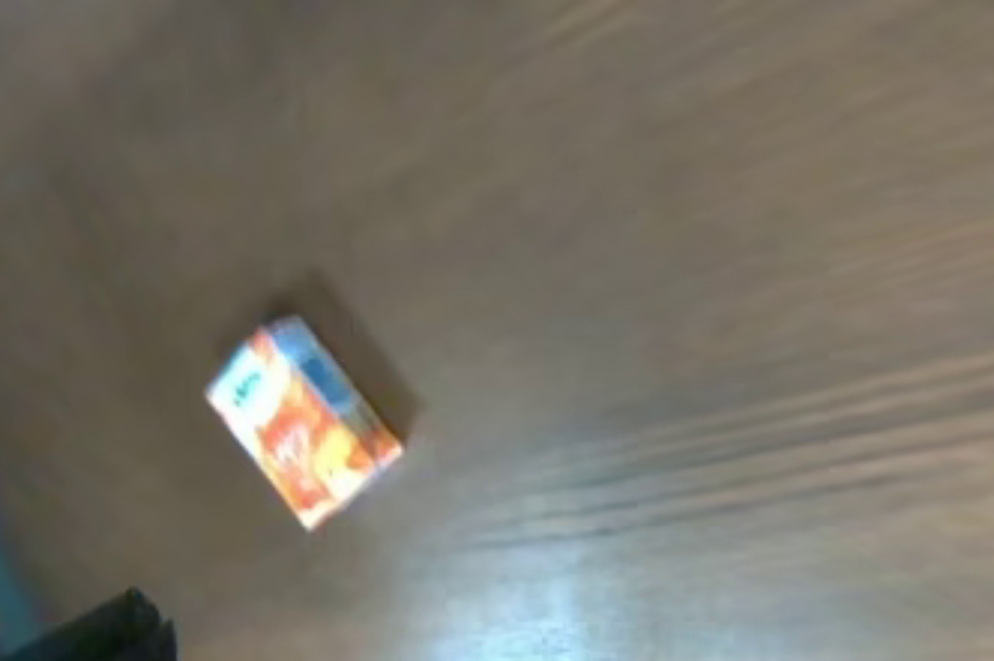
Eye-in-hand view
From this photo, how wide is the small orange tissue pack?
0.078 m, roughly.
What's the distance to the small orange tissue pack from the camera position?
The small orange tissue pack sits about 0.405 m away.
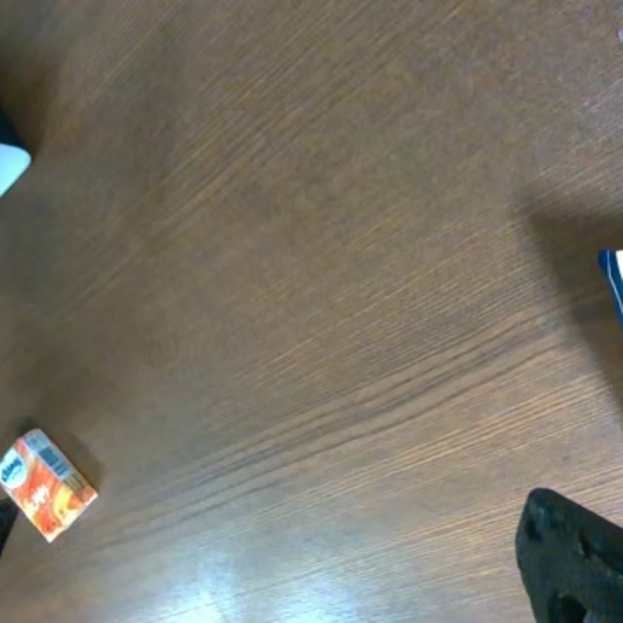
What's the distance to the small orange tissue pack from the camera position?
The small orange tissue pack sits about 0.442 m away.
